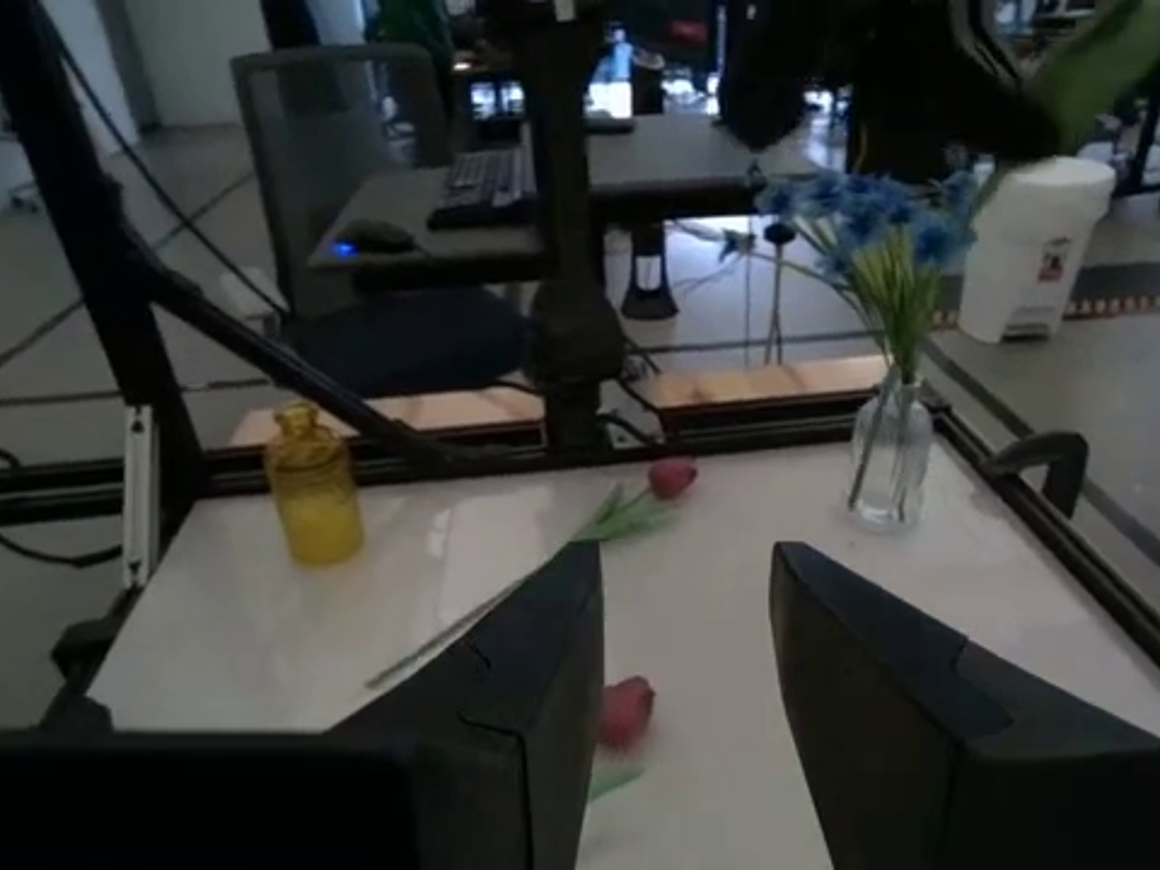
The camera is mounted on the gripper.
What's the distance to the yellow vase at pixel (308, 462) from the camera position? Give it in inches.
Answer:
The camera is 23.8 inches from the yellow vase at pixel (308, 462).
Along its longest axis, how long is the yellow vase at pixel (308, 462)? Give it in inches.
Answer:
Best guess, 5.2 inches.
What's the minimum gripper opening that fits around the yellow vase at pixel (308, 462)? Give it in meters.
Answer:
Just about 0.060 meters.
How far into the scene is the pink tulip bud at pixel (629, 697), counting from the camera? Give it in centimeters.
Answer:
Estimated at 47.7 centimeters.
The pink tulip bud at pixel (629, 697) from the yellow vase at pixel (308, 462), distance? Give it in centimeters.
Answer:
Best guess: 31.0 centimeters.
